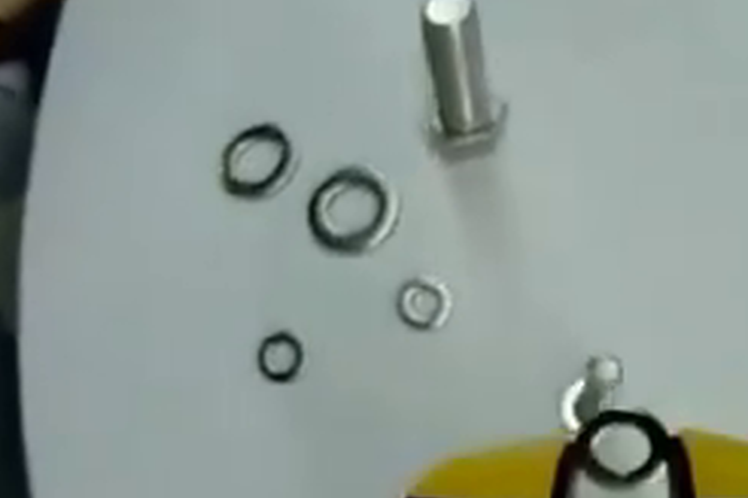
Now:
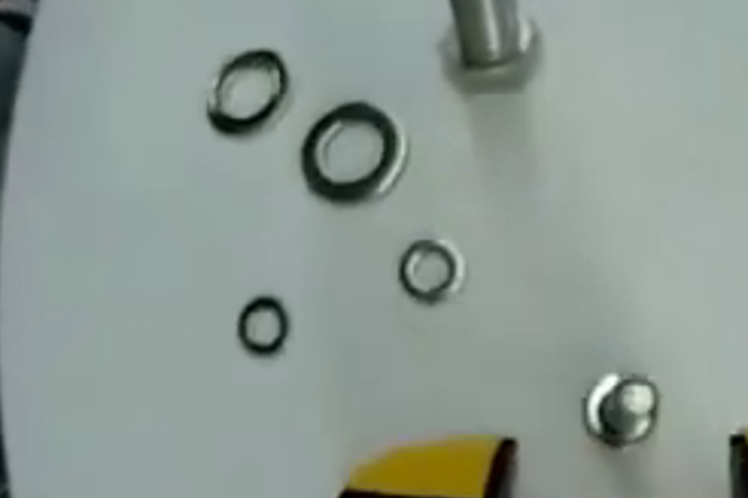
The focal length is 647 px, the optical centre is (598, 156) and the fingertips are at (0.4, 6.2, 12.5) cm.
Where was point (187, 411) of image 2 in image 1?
[208, 436]
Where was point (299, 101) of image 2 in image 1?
[302, 168]
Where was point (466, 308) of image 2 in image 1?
[454, 335]
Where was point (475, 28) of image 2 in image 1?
[454, 104]
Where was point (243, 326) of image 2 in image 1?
[262, 358]
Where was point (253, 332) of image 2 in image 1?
[271, 363]
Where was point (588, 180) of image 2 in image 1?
[552, 225]
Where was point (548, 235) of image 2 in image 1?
[521, 272]
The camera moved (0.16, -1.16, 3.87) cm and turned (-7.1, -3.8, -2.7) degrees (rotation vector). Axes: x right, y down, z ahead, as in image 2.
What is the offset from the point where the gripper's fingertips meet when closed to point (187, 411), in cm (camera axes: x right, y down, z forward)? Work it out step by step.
Same point in image 1: (208, 436)
Lens distortion: large, but it mostly cancels out here
Corrected for the turn = (208, 436) rotated by (7.1, 3.8, 2.7) degrees = (269, 321)
Parallax in y = 321 − 411 = -90 px
Pixels from centre = 321 − 156 = 165 px
Depth = (focal length × move down − pixels from centre × move ahead) / parallax = (647 × (-1.16) − 165 × 3.87) / (-90) = (-750.52 − 638.55) / (-90) = -1389.07 / (-90) = 15.4 cm
Right of the camera ≈ -12.3 cm
Down from the camera ≈ 7.7 cm
Offset = (right, down, depth) − fingertips = (-12.3, 7.7, 15.4) − (0.4, 6.2, 12.5) = (-12.7, 1.5, 2.9) cm
Between the fingers? no
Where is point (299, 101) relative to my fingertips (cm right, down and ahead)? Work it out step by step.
Same point in image 1: (302, 168)
Lens distortion: large, but it mostly cancels out here
Corrected for the turn = (302, 168) rotated by (7.1, 3.8, 2.7) degrees = (352, 76)
Parallax in x = 352 − 299 = 53 px
Pixels from centre = 352 − 598 = -246 px
Depth = (focal length × move right − pixels from centre × move ahead) / parallax = (647 × 0.16 − (-246) × 3.87) / 53 = (103.52 − (-952.02)) / 53 = 1055.54 / 53 = 19.9 cm
Right of the camera ≈ -9.9 cm
Down from the camera ≈ -1.8 cm
Offset = (right, down, depth) − fingertips = (-9.9, -1.8, 19.9) − (0.4, 6.2, 12.5) = (-10.3, -8.0, 7.4) cm
Between the fingers? no
